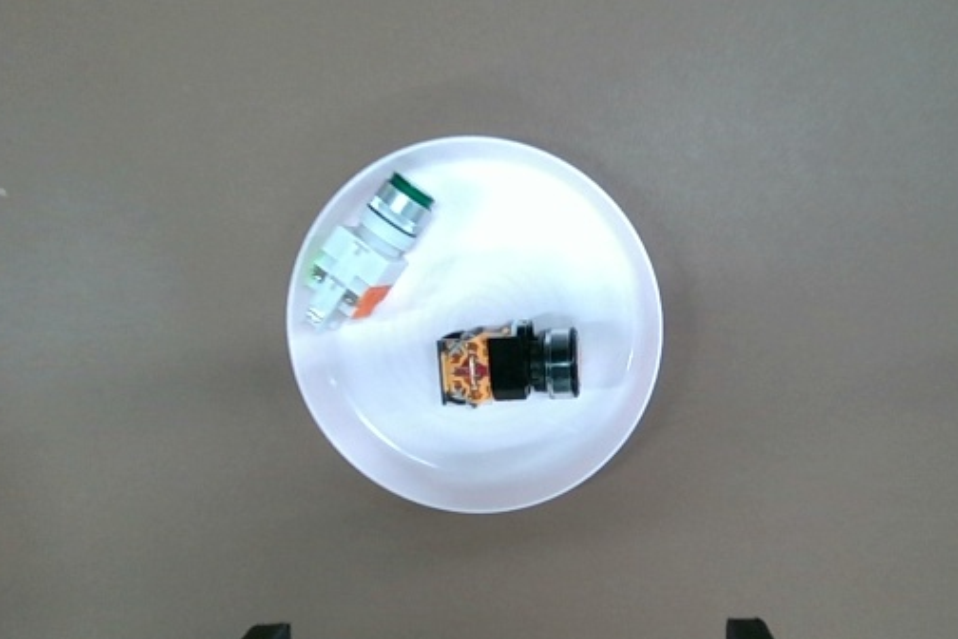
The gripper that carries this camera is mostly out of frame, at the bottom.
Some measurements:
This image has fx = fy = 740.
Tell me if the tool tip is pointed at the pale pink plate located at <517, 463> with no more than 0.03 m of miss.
Yes.
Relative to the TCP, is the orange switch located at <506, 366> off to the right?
No.
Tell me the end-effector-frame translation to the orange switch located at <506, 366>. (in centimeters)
1.1 cm to the left, 3.8 cm up and 19.0 cm forward.
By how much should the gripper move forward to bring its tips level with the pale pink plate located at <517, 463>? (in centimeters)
21.9 cm.
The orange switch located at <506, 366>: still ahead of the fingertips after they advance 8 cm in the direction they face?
Yes.
